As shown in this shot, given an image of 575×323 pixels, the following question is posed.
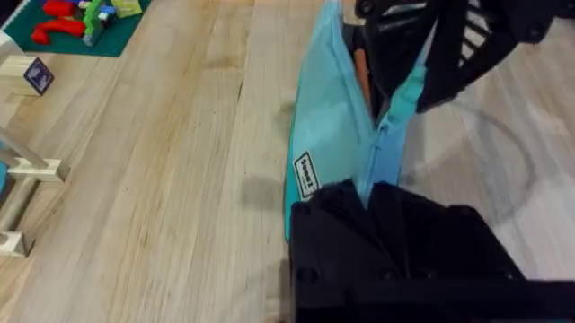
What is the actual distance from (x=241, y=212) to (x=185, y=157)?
7.9cm

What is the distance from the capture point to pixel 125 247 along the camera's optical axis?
0.26 metres

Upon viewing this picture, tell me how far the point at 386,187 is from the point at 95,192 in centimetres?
24.6

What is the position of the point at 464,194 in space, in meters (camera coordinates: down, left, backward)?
(0.025, -0.154, -0.281)

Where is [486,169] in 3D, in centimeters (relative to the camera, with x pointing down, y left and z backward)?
(0.4, -18.1, -29.4)

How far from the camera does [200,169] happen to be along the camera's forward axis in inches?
11.74

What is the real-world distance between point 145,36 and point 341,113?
309 millimetres

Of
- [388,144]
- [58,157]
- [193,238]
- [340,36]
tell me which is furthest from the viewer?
[58,157]

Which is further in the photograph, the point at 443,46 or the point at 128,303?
the point at 128,303

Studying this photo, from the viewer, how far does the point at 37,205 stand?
0.923ft

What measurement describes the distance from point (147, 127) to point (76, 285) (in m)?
0.15

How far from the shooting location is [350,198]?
175 mm

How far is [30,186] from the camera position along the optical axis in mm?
286

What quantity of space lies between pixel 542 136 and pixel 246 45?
32.2cm

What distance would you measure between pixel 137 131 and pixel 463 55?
11.18 inches

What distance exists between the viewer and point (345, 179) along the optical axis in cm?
19.2

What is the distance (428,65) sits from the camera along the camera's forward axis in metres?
0.18

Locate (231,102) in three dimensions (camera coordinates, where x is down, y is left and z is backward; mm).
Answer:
(-65, 56, -341)

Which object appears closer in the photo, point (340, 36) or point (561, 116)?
point (340, 36)

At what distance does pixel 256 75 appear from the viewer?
361 millimetres

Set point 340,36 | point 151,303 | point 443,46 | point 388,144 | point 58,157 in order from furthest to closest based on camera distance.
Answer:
point 58,157, point 151,303, point 340,36, point 388,144, point 443,46

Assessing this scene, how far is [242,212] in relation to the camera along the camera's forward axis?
275 mm
